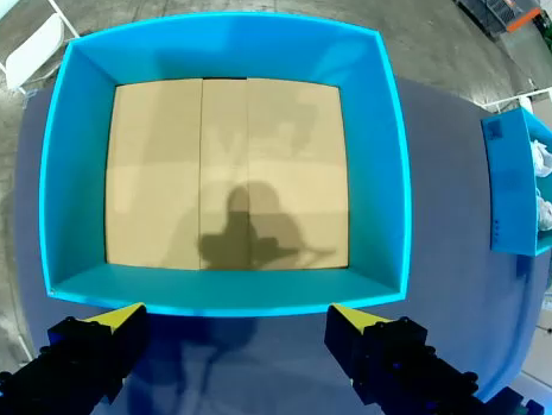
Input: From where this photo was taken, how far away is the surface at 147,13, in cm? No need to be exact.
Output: 102 cm
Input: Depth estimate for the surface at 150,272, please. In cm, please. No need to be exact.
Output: 28 cm
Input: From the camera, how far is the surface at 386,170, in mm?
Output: 257 mm
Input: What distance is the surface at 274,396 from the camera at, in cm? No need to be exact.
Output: 34 cm
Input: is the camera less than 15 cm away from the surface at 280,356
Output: no
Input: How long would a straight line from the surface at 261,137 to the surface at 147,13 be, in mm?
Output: 1445 mm
